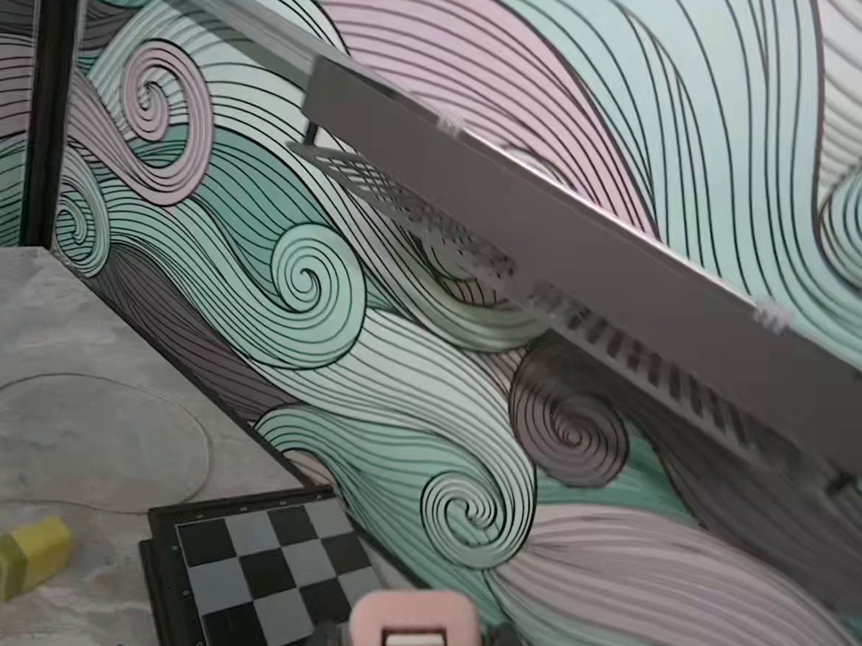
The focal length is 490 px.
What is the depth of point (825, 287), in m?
0.361
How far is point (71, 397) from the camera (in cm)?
53.2
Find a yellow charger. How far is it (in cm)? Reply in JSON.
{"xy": [31, 551], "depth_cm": 35.9}
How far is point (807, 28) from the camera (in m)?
0.335
